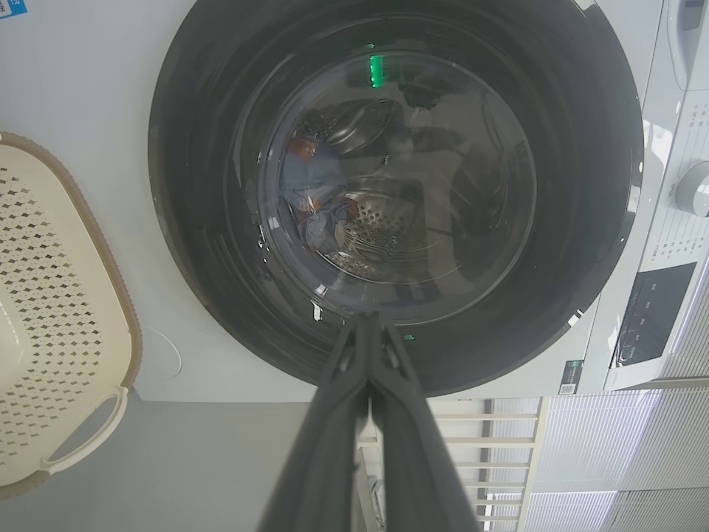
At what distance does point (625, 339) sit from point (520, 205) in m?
0.248

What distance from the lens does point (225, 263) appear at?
1.353 feet

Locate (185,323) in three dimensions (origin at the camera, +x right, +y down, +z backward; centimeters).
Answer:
(-23.1, 8.0, -50.4)

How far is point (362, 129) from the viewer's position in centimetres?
38.7

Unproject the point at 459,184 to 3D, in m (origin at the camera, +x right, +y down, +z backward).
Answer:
(0.117, -0.090, -0.392)

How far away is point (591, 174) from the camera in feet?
1.027

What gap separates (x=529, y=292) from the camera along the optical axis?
38.5 centimetres

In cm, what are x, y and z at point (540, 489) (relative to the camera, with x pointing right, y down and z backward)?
(100.1, 120.2, -176.1)

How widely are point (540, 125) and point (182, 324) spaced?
19.51 inches

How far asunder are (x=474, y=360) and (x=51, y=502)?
1.901 ft

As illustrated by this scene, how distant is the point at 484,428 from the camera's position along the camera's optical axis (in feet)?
5.661

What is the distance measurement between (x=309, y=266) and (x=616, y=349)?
418mm

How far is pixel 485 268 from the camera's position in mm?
406

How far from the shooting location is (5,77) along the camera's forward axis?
0.382 metres

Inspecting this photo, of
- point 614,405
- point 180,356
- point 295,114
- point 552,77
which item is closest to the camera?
point 552,77

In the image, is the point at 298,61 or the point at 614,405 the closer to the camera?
the point at 298,61

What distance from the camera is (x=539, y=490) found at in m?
1.763

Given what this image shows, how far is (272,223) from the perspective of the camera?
16.94 inches

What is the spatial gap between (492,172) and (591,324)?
237 millimetres

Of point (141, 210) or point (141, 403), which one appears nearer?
point (141, 210)

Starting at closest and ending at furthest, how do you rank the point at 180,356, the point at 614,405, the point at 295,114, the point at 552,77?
1. the point at 552,77
2. the point at 295,114
3. the point at 180,356
4. the point at 614,405

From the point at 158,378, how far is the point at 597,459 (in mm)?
1998
